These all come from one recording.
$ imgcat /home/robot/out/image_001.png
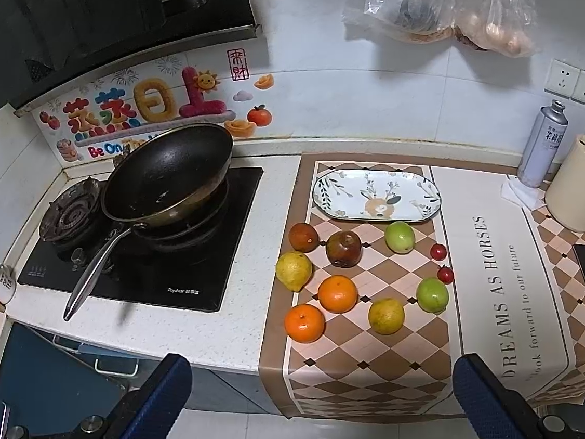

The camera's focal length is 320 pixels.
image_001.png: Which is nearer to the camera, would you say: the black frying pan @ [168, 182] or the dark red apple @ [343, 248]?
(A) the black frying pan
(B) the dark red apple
B
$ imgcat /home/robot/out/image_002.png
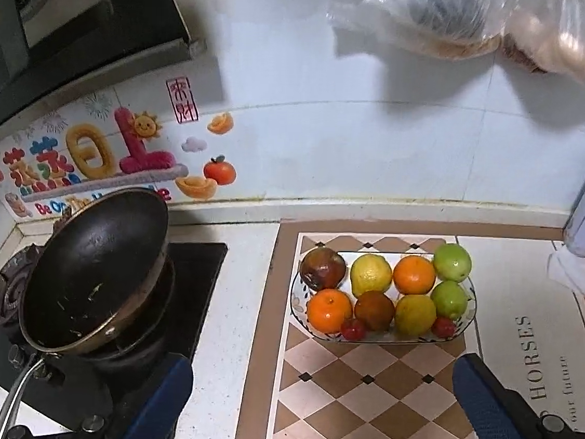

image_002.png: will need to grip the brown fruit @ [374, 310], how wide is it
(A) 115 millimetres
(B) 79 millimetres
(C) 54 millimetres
C
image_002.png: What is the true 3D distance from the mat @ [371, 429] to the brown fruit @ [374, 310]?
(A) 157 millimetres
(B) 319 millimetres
A
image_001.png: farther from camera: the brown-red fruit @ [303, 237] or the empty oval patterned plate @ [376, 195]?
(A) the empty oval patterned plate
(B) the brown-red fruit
A
